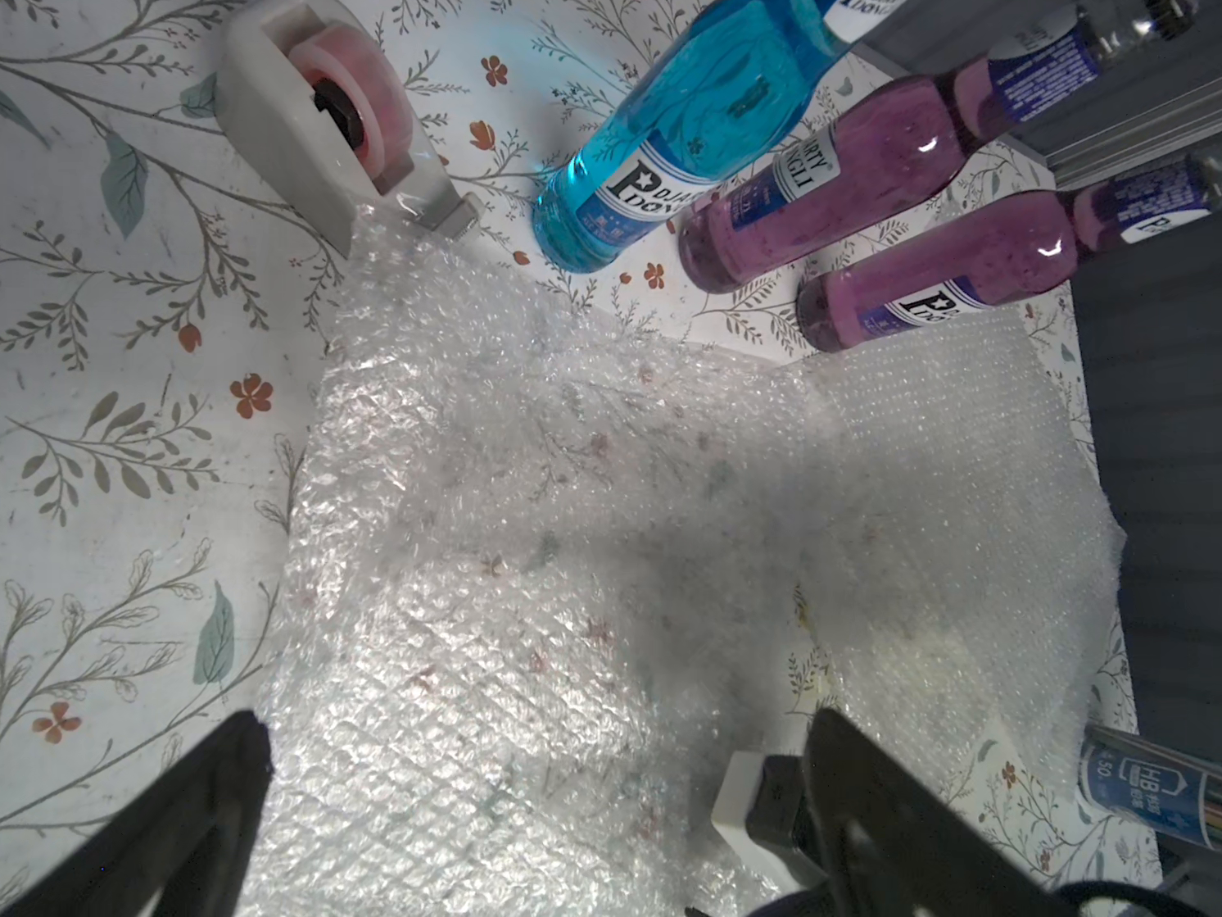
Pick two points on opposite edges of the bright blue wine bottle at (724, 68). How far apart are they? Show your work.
Real span ≈ 5.1 cm
Edges: (685, 32), (791, 129)
Span in pixels = √((791 − 685)² + (129 − 32)²) = 144 px
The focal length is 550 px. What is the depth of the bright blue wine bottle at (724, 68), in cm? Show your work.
Depth = focal length × real span ÷ span in pixels = 550 × 5.1 ÷ 144 = 19.5 cm
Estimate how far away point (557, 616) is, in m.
0.281
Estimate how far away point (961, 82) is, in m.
0.224
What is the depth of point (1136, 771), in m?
0.460
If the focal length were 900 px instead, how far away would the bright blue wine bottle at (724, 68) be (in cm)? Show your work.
Depth = focal length × real span ÷ span in pixels = 900 × 5.1 ÷ 144 = 31.9 cm
